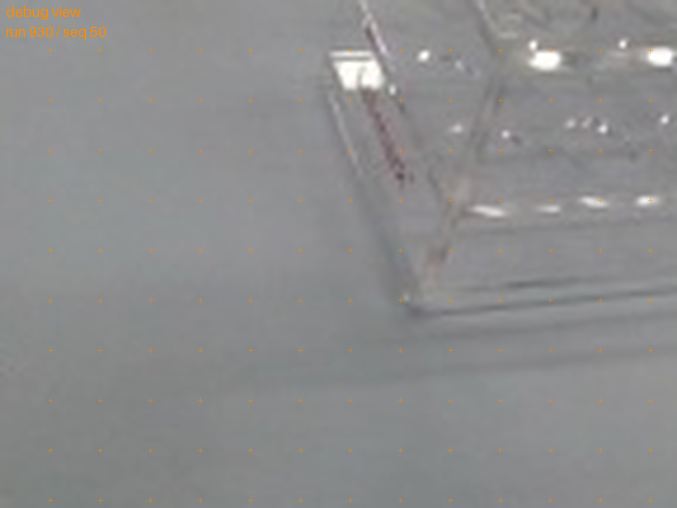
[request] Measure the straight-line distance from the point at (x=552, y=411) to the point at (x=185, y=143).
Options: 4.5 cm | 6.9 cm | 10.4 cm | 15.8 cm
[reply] 10.4 cm
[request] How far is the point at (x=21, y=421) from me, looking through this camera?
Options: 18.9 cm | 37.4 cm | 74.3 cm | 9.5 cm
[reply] 18.9 cm
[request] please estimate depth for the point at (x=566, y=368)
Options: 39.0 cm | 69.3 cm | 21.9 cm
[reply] 21.9 cm
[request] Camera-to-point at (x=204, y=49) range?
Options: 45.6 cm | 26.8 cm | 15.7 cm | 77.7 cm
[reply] 26.8 cm
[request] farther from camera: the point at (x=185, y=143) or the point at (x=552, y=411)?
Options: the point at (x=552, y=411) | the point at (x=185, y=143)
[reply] the point at (x=185, y=143)
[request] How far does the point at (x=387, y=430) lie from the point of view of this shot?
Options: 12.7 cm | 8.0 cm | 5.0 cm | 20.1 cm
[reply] 20.1 cm
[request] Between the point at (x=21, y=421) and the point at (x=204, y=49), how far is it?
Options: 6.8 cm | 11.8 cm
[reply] 11.8 cm
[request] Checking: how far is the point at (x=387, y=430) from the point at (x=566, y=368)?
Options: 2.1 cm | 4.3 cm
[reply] 4.3 cm
